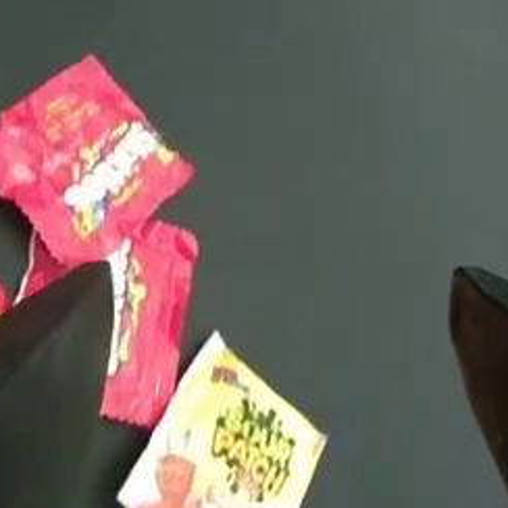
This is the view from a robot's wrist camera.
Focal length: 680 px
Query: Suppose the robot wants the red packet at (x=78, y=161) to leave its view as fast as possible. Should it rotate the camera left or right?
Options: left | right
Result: right
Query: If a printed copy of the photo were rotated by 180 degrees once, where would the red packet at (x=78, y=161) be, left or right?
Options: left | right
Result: right
